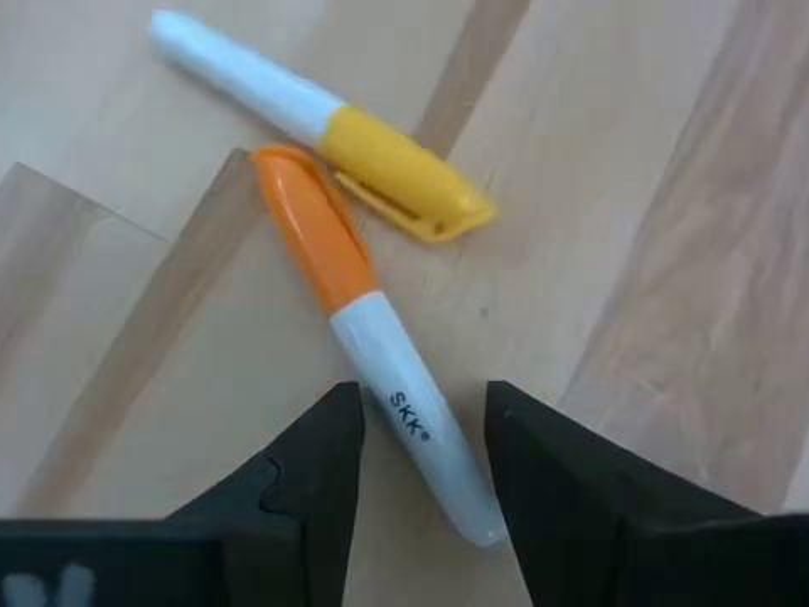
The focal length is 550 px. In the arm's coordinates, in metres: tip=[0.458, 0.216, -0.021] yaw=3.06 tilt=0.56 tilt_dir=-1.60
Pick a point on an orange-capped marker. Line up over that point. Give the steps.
Orange-capped marker: at (368, 344)
Going straight down, the gripper lands at: (421, 399)
Error right in the picture ≈ -0.011 m
Error up in the picture ≈ 0.008 m
Picture right, in the arm's axes = (cos(yaw), sin(yaw)) = (cos(3.06), sin(3.06)) = (-0.997, 0.082)
Picture up, in the arm's axes = (-sin(yaw), cos(yaw)) = (-0.082, -0.997)
Move = error right × picture right + error up × picture up = -0.011 × (-0.997, 0.082) + 0.008 × (-0.082, -0.997) = (0.010, -0.009) m
Goal = tip + move = (0.458, 0.216) + (0.010, -0.009) = (0.468, 0.207) m
Distance to move = √(0.010² + (-0.009)²) = 0.013 m
Lined up already (within 0.02 m)? 0.013 < 0.02, so yes
